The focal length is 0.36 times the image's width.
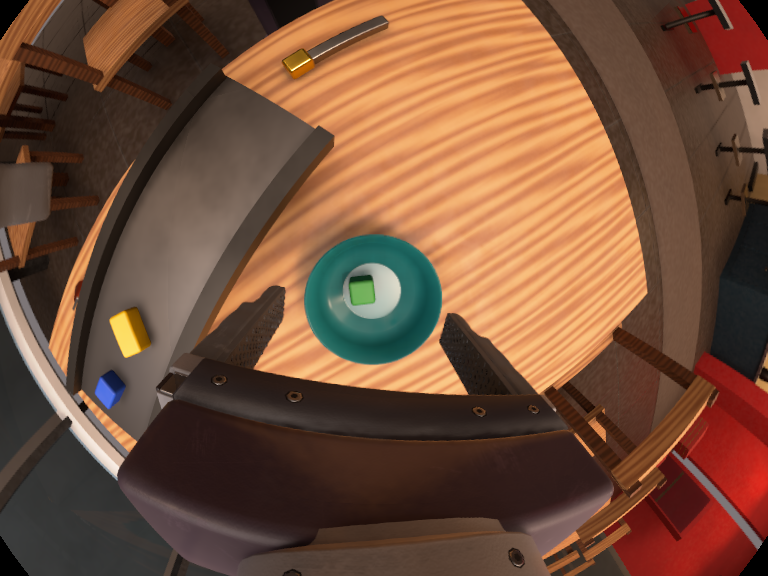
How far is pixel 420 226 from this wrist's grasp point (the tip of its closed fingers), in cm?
17.4

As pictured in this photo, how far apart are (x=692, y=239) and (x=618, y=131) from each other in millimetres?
1402

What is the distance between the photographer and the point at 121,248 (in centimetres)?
19.8

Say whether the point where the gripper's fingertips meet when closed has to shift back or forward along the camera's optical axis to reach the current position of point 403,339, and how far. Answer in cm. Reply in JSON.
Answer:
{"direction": "forward", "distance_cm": 13.8}

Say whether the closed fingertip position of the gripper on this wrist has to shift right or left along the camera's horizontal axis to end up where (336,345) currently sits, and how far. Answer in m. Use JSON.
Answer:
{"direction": "left", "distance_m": 0.041}

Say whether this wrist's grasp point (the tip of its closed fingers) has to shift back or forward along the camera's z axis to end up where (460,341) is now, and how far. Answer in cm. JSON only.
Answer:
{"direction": "back", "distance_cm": 2.6}

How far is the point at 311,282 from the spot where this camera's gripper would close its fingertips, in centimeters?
11.3

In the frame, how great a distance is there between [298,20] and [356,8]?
78 mm

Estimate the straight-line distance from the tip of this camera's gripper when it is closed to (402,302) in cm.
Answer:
15.5

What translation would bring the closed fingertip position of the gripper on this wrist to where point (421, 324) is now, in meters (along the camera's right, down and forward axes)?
(0.056, 0.023, 0.131)

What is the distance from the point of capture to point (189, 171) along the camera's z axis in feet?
0.676

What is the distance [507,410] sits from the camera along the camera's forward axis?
71 millimetres

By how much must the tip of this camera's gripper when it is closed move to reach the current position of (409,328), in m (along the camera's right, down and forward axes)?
(0.043, 0.029, 0.144)

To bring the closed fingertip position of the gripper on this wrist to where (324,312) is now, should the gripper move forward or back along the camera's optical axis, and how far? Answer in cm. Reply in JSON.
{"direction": "forward", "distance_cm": 13.0}

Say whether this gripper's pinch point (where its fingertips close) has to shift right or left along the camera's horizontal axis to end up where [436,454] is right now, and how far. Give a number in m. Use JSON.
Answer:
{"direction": "right", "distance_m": 0.024}

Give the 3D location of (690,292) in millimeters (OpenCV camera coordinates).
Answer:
(2865, 42, 1411)

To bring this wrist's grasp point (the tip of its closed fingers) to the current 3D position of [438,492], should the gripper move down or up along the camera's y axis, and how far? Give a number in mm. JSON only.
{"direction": "down", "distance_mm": 19}

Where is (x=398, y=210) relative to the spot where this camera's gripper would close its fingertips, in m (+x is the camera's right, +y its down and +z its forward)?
(0.029, -0.110, 0.129)

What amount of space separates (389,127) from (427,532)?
0.339 meters

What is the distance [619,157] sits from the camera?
3.461 feet
